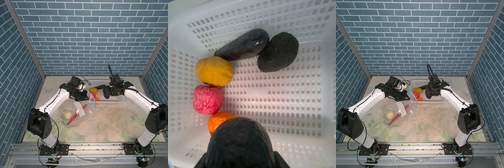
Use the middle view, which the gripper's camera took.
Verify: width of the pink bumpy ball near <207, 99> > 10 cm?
no
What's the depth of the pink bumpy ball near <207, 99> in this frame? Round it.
around 0.22 m
